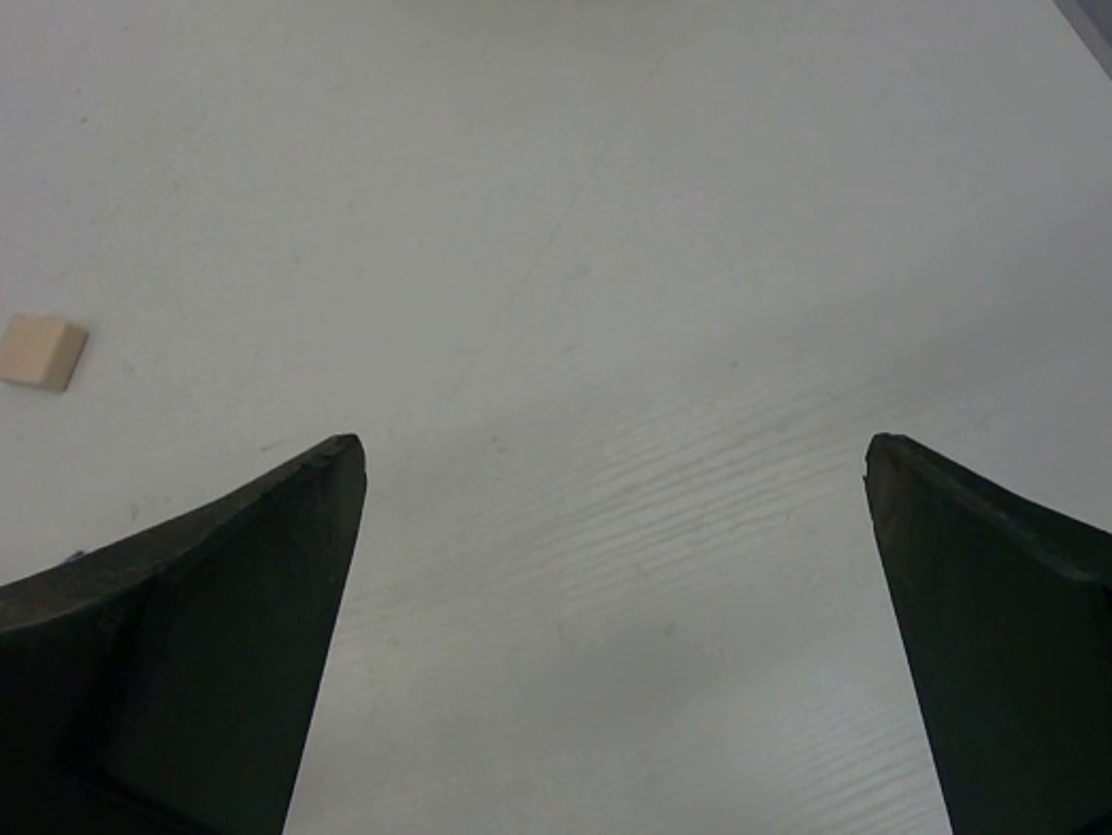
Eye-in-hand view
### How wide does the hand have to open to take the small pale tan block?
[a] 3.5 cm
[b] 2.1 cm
a

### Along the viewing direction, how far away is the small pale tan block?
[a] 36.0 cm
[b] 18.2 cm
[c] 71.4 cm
a

